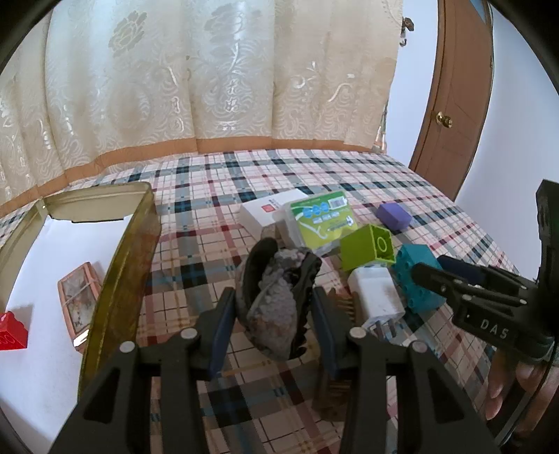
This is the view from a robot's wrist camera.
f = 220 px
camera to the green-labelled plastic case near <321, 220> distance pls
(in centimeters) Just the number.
18.8

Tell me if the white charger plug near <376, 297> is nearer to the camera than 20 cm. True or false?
true

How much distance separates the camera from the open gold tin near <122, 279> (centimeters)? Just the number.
11.4

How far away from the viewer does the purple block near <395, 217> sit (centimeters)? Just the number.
24.6

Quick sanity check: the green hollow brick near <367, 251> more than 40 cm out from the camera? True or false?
false

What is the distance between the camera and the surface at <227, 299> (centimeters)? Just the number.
10.0

